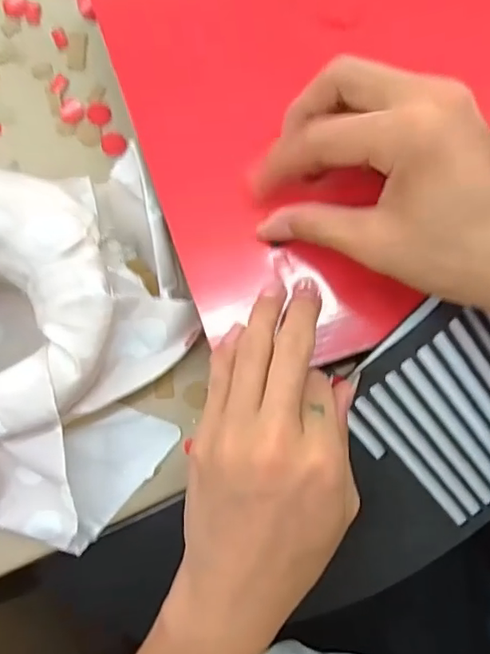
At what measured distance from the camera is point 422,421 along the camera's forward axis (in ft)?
0.937

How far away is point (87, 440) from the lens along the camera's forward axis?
303 millimetres

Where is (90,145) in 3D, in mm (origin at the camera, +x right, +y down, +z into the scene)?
(-85, -96, 337)

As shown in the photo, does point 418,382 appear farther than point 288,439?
Yes

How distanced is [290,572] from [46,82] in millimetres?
293

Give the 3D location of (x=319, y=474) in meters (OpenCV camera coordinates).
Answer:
(0.031, 0.062, 0.223)

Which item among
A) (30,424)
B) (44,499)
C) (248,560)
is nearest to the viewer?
(248,560)

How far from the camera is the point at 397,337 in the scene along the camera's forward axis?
0.877ft

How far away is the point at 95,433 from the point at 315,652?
10.33 inches

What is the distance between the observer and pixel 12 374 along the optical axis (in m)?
0.259

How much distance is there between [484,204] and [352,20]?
0.453 ft

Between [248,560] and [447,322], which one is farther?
[447,322]

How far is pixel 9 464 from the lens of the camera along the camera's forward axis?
11.35 inches

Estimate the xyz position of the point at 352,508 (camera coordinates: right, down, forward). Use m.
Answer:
(0.050, 0.085, 0.247)

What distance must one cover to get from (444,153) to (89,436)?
0.218 meters

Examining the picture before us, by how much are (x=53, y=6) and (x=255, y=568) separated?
320 mm

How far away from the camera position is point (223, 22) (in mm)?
306

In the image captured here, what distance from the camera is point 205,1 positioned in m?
0.308

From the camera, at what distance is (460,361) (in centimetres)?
27.9

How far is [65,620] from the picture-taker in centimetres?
59.4

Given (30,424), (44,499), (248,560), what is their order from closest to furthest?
(248,560), (30,424), (44,499)

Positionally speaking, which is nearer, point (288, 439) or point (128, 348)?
point (288, 439)

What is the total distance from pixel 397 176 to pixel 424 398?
0.365ft
